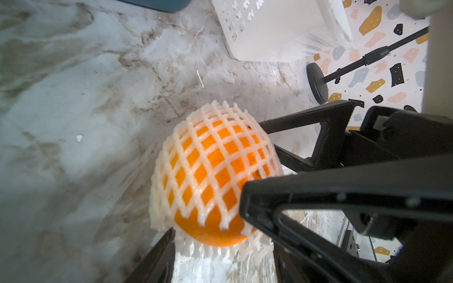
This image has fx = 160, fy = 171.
Input: displacement to the white basket at pixel (272, 31), fingertip origin, gripper axes
I need it in metres.
Output: right by 0.046 m, up by 0.112 m, forward by 0.118 m
